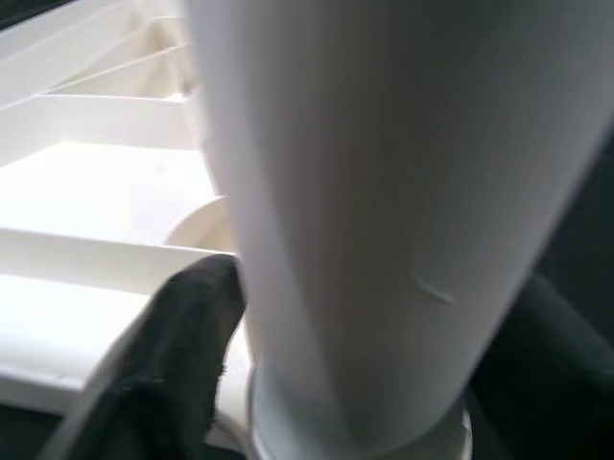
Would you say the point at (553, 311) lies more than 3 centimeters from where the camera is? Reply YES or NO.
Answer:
YES.
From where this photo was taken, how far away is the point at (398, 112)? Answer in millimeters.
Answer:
Roughly 47 millimeters from the viewpoint.
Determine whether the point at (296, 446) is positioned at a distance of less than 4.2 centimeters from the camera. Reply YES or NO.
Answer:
NO.
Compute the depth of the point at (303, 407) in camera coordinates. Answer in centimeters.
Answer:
Looks like 6.7 centimeters.
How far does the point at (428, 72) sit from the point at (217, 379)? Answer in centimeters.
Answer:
Approximately 6.2 centimeters.
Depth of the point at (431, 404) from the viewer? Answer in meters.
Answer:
0.063 meters, roughly.
